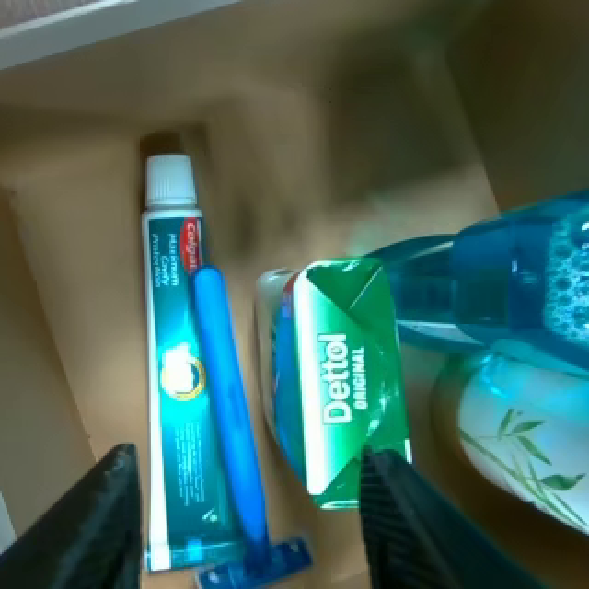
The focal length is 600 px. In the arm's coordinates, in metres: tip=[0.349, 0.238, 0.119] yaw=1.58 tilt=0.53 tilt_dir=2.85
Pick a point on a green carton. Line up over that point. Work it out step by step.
Green carton: at (348, 378)
Where the gripper would land: (211, 380)
Gap right in the image: about 0.026 m
Gap up in the image: about 0.010 m
Image right, in the arm's axes = (cos(yaw), sin(yaw)) = (cos(1.58), sin(1.58)) = (-0.009, 1.000)
Image up, in the arm's axes = (-sin(yaw), cos(yaw)) = (-1.000, -0.009)
Move = gap right * image right + gap up * image up = 0.026 * (-0.009, 1.000) + 0.010 * (-1.000, -0.009) = (-0.010, 0.026) m
New position = tip + move = (0.349, 0.238) + (-0.010, 0.026) = (0.339, 0.264) m
Length of the move = sqrt((-0.010)^2 + 0.026^2) = 0.028 m
Lined up already (within 0.02 m)? 0.028 >= 0.02, so no
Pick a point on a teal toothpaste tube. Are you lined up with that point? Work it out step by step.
Teal toothpaste tube: at (170, 369)
Where the gripper would land: (211, 380)
Gap right in the image: about -0.014 m
Gap up in the image: about 0.003 m
Image right, in the arm's axes = (cos(yaw), sin(yaw)) = (cos(1.58), sin(1.58)) = (-0.009, 1.000)
Image up, in the arm's axes = (-sin(yaw), cos(yaw)) = (-1.000, -0.009)
Move = gap right * image right + gap up * image up = -0.014 * (-0.009, 1.000) + 0.003 * (-1.000, -0.009) = (-0.003, -0.014) m
New position = tip + move = (0.349, 0.238) + (-0.003, -0.014) = (0.346, 0.224) m
Length of the move = sqrt((-0.003)^2 + (-0.014)^2) = 0.014 m
Lined up (within 0.02 m)? 0.014 < 0.02, so yes
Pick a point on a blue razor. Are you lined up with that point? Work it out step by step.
Blue razor: at (227, 415)
Where the gripper would land: (211, 380)
Gap right in the image: about 0.006 m
Gap up in the image: about -0.012 m
Image right, in the arm's axes = (cos(yaw), sin(yaw)) = (cos(1.58), sin(1.58)) = (-0.009, 1.000)
Image up, in the arm's axes = (-sin(yaw), cos(yaw)) = (-1.000, -0.009)
Move = gap right * image right + gap up * image up = 0.006 * (-0.009, 1.000) + (-0.012) * (-1.000, -0.009) = (0.012, 0.006) m
New position = tip + move = (0.349, 0.238) + (0.012, 0.006) = (0.361, 0.244) m
Length of the move = sqrt(0.012^2 + 0.006^2) = 0.013 m
Lined up (within 0.02 m)? 0.013 < 0.02, so yes
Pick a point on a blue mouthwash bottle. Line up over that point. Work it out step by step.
Blue mouthwash bottle: at (584, 286)
Where the gripper would land: (211, 380)
Gap right in the image: about 0.054 m
Gap up in the image: about 0.031 m
Image right, in the arm's axes = (cos(yaw), sin(yaw)) = (cos(1.58), sin(1.58)) = (-0.009, 1.000)
Image up, in the arm's axes = (-sin(yaw), cos(yaw)) = (-1.000, -0.009)
Move = gap right * image right + gap up * image up = 0.054 * (-0.009, 1.000) + 0.031 * (-1.000, -0.009) = (-0.031, 0.054) m
New position = tip + move = (0.349, 0.238) + (-0.031, 0.054) = (0.318, 0.292) m
Length of the move = sqrt((-0.031)^2 + 0.054^2) = 0.062 m
Lined up already (within 0.02 m)? 0.062 >= 0.02, so no
